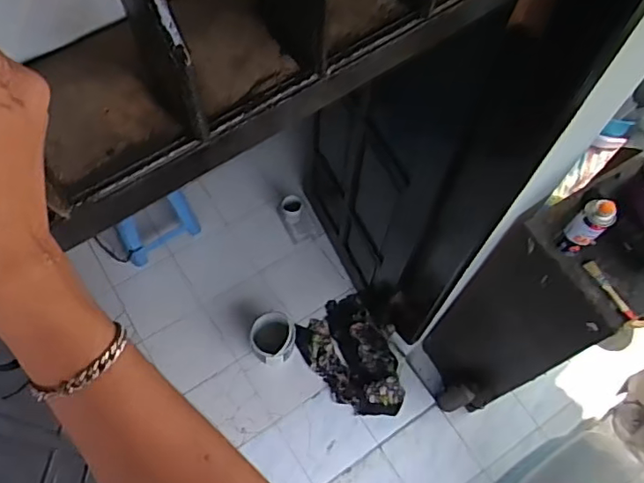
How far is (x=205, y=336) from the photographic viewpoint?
2593mm

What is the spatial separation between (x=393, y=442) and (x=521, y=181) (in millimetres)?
1384

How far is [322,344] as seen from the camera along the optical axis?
7.941 ft

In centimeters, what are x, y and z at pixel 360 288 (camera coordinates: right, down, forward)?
(16.8, 20.3, 243.7)

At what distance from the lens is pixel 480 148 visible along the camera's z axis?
1352 millimetres

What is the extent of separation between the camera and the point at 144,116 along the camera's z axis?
393mm

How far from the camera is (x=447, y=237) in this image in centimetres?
167.0

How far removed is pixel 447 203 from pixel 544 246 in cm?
27.9

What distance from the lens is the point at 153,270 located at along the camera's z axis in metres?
2.588

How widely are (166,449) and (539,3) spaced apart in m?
1.174

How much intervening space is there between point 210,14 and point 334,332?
6.863 feet

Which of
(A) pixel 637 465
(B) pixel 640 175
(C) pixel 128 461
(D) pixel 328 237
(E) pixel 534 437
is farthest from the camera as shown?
(D) pixel 328 237

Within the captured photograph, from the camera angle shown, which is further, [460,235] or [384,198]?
[384,198]

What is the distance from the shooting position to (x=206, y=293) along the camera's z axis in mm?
2615

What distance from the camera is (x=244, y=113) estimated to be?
1.308ft

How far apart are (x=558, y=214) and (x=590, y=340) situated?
0.339 m

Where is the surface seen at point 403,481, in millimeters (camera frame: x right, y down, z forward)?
(308, 918, 2166)

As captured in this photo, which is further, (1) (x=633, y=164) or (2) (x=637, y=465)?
(2) (x=637, y=465)

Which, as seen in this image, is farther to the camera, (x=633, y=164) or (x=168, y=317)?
(x=168, y=317)

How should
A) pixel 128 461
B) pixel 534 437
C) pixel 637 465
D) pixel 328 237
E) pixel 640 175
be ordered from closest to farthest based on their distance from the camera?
pixel 128 461, pixel 640 175, pixel 637 465, pixel 534 437, pixel 328 237

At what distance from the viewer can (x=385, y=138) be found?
5.422 ft

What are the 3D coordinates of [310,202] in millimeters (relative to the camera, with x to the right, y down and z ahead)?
(-54, -181, 2587)

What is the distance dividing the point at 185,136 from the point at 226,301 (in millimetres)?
2296
